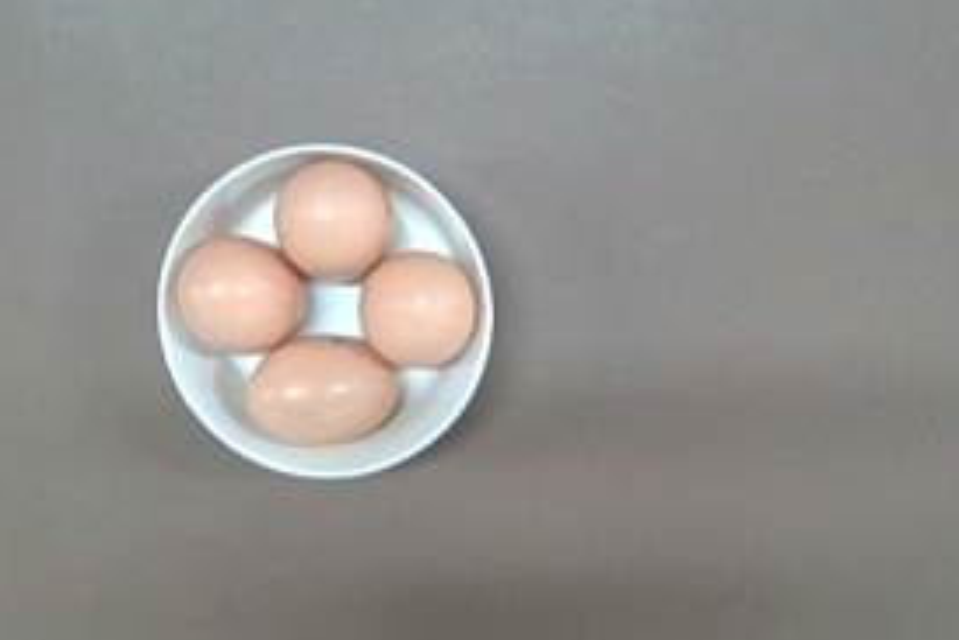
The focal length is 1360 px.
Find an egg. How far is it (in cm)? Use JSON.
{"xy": [323, 389], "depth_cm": 48.5}
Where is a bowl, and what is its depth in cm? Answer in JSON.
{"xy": [239, 204], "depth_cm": 49.6}
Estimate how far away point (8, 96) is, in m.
0.517
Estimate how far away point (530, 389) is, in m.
0.532
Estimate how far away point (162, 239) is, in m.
0.526
